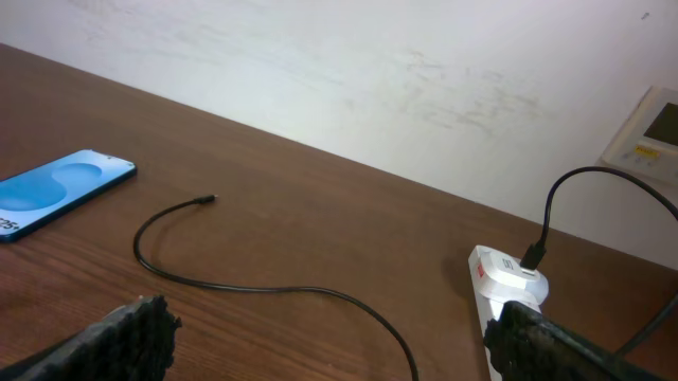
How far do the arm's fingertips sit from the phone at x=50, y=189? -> 38.2 centimeters
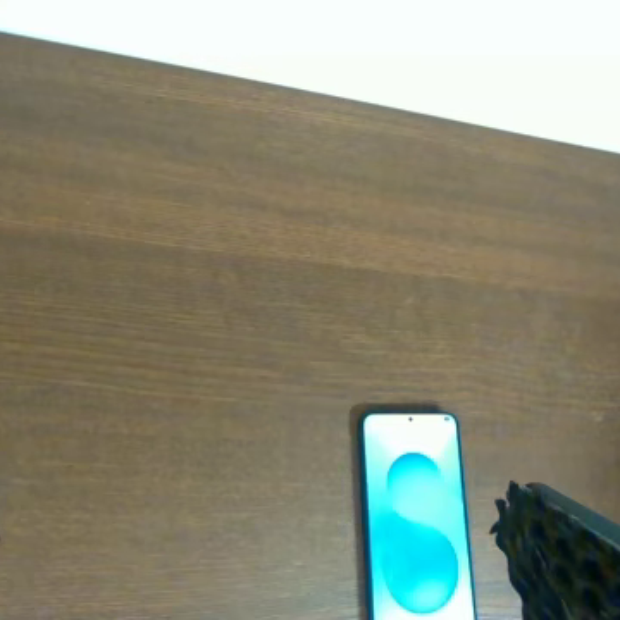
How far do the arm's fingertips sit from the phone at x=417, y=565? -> 32.6 centimeters
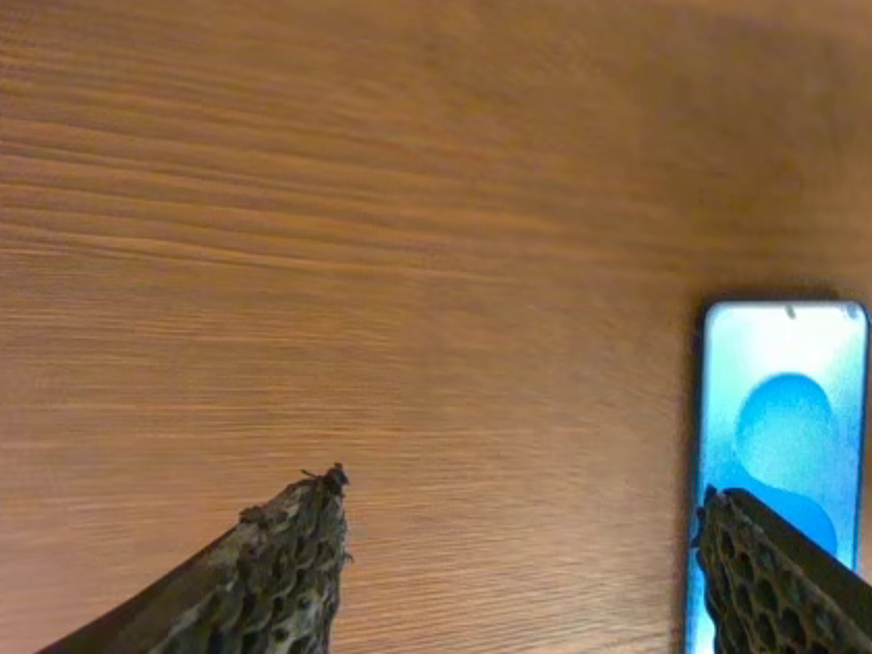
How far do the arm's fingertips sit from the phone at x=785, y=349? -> 19.2 centimeters
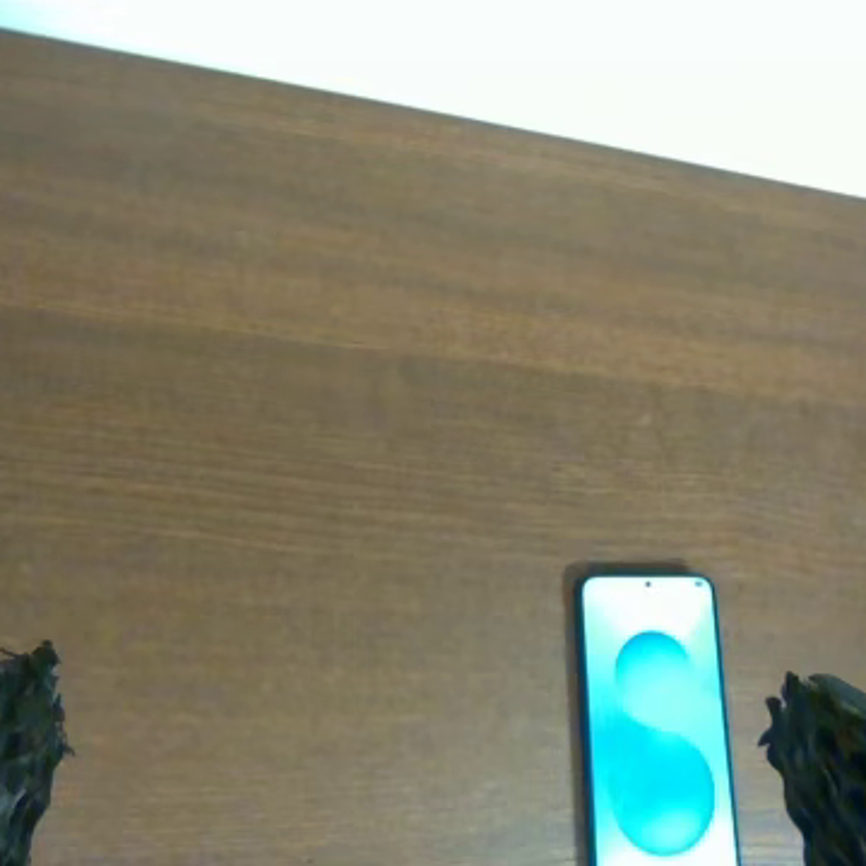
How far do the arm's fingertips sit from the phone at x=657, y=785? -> 32.5 centimeters
